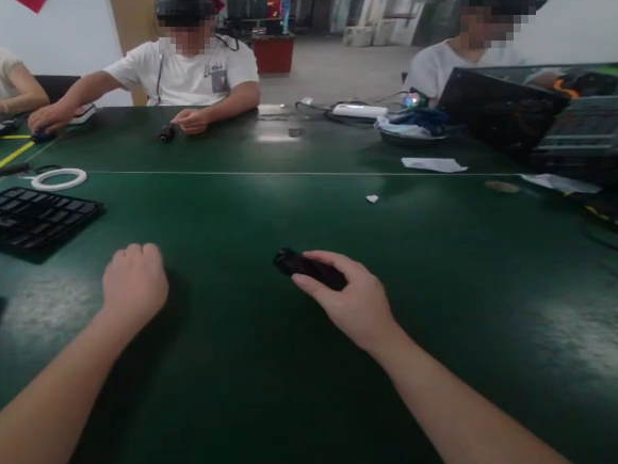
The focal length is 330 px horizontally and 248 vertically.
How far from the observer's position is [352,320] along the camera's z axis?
0.362m

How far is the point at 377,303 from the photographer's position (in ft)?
1.231

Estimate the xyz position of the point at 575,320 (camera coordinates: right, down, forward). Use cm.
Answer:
(28.0, 11.9, 51.7)

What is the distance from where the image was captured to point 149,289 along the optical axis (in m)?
0.358

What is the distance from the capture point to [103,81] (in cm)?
88.7

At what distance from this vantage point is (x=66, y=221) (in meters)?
0.476

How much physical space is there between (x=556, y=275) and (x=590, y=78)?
1.049 metres

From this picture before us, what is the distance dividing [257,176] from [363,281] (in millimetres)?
406

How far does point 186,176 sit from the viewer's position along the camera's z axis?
25.61 inches

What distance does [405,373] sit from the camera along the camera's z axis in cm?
35.5

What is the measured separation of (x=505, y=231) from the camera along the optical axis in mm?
667

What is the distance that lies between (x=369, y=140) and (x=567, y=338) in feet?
2.034

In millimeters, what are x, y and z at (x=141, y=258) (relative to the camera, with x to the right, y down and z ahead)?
(-198, 48, 381)

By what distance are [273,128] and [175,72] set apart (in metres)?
0.520

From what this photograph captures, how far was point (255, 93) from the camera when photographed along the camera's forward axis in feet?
3.311

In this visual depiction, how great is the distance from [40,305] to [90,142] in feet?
2.184

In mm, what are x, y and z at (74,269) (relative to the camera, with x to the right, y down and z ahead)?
(-319, 78, 413)
